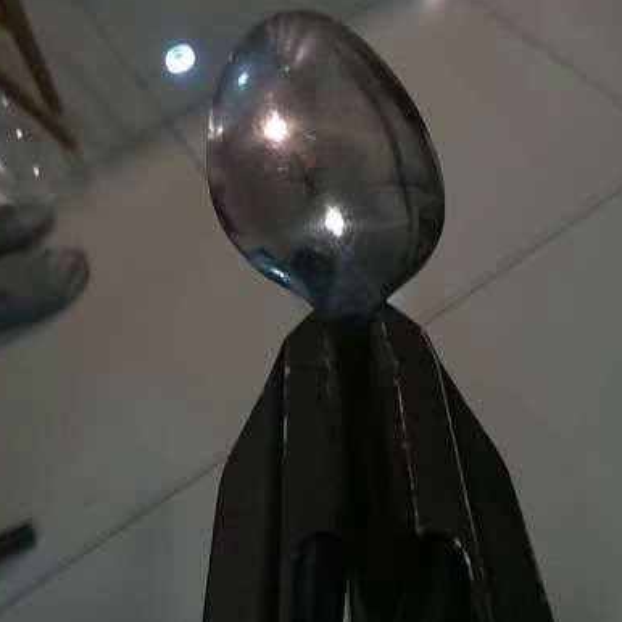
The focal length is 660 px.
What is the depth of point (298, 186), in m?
0.104
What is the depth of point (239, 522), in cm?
7.0
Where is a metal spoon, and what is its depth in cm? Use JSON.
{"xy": [323, 165], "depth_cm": 10.4}
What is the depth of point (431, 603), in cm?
6.3
